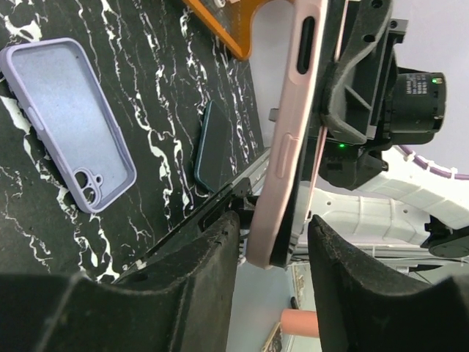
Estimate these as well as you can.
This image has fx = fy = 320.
* **the case located at (46, 69) left/right of gripper:** left
* **left/right shift for the phone located at (215, 172):** left by 4.0 inches
* **approach-axis distance from the gripper tips to the phone located at (215, 172):** 10.4 inches
* **the case located at (46, 69) forward distance from tips along the tool axis:** 6.3 inches
